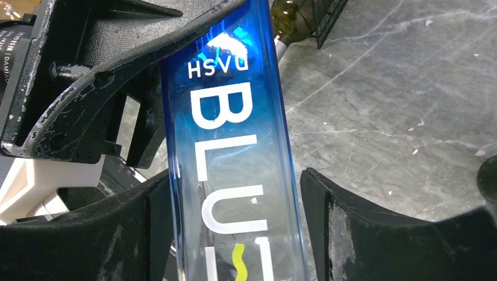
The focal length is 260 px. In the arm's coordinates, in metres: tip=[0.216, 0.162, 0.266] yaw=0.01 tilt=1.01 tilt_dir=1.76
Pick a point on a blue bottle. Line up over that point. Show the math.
Blue bottle: pixel (238, 229)
Going straight down, the gripper lands at: (243, 171)
Offset right in the image ≈ 0.009 m
Offset up in the image ≈ -0.026 m
Image right, in the arm's axes = (cos(yaw), sin(yaw)) = (cos(0.01), sin(0.01)) = (1.000, 0.010)
Image up, in the arm's axes = (-sin(yaw), cos(yaw)) = (-0.010, 1.000)
Move = offset right × image right + offset up × image up = 0.009 × (1.000, 0.010) + (-0.026) × (-0.010, 1.000) = (0.009, -0.026) m
Goal = tip + move = (0.216, 0.162) + (0.009, -0.026) = (0.225, 0.136) m
Distance to move = √(0.009² + (-0.026)²) = 0.028 m
Lined up before moving (within 0.02 m)? 0.028 ≥ 0.02, so no
